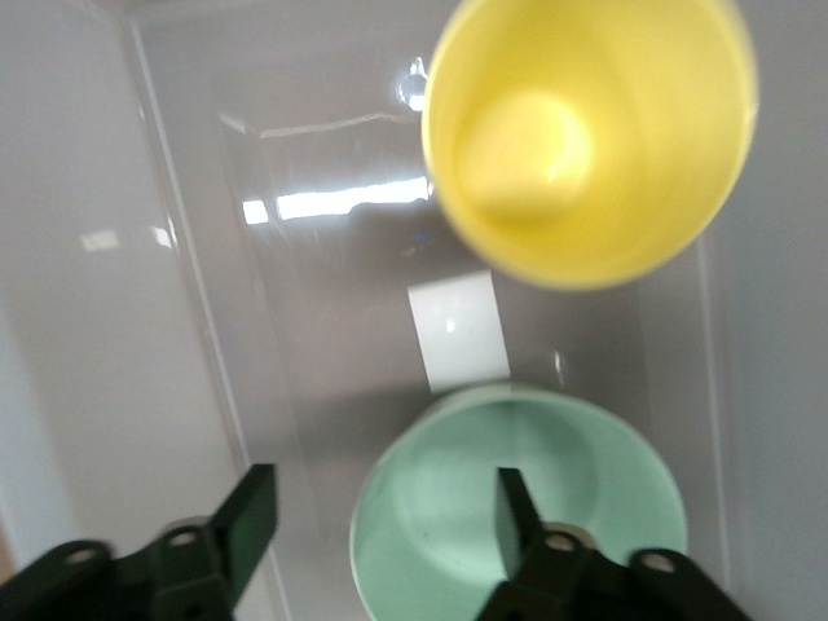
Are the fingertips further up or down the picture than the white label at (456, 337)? down
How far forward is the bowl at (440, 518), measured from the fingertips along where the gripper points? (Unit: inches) 2.5 in
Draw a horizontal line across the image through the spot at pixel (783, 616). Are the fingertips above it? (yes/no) yes
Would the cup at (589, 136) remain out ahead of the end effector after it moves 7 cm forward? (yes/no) no
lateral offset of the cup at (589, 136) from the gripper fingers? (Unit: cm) right by 7.5 cm
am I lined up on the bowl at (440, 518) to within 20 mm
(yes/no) no
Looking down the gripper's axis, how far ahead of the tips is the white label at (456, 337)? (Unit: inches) 2.2 in
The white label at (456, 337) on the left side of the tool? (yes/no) no
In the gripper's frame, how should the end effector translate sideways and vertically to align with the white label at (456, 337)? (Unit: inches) right by 1.0 in; up by 1.9 in
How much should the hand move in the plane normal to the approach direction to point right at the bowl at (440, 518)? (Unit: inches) right by 0.8 in; down by 1.5 in
